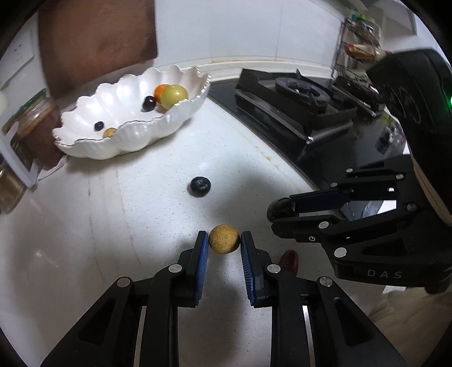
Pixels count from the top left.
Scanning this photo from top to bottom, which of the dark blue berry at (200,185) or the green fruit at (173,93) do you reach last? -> The dark blue berry
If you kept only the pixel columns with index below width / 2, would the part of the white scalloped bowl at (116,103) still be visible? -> Yes
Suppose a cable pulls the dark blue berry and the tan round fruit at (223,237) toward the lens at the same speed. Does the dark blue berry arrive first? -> No
